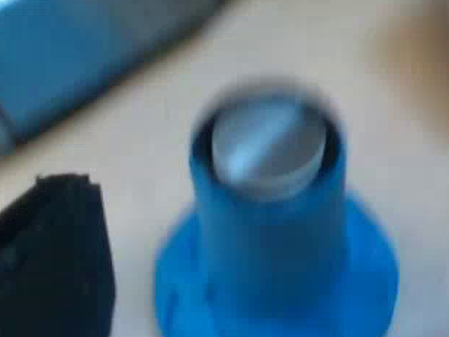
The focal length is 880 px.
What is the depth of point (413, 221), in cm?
21.0
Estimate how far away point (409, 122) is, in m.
0.228
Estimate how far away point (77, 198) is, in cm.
10.9
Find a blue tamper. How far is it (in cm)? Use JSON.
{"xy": [276, 273], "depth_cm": 15.4}
